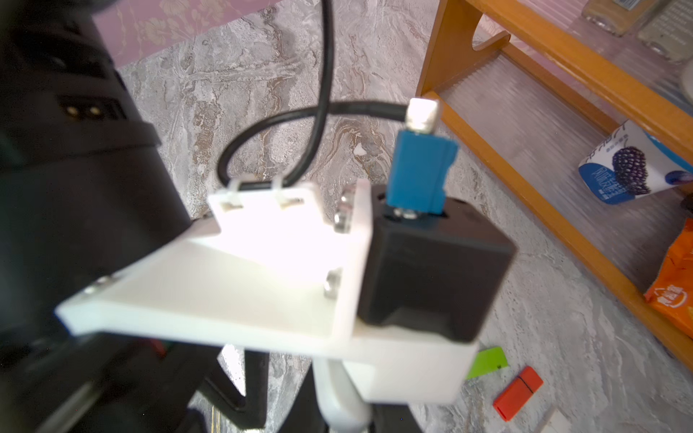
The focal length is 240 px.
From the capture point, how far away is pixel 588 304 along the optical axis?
0.277 m

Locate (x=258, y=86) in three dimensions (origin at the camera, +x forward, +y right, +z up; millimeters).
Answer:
(413, -151, 200)

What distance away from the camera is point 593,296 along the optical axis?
280 mm

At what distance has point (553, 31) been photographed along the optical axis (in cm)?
20.6

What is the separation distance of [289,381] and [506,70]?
20.71 inches

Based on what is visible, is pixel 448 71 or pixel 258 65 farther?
pixel 258 65

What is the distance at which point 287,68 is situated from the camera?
0.426m

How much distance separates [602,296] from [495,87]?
30.4cm

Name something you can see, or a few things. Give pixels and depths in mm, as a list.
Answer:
- red usb drive [517, 392]: 244 mm
- green usb drive [487, 362]: 253 mm

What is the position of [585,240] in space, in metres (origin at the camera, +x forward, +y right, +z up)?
(0.282, 0.278, -0.031)

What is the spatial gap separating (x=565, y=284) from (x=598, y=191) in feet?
0.386

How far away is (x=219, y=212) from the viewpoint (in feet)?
0.235

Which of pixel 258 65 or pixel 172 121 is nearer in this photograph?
pixel 172 121

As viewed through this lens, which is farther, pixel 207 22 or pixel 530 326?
pixel 207 22

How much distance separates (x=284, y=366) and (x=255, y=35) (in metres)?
0.519

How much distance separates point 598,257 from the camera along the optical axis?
0.898 feet

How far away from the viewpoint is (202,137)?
1.241 ft

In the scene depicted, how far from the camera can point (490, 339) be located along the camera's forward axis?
26.8 centimetres
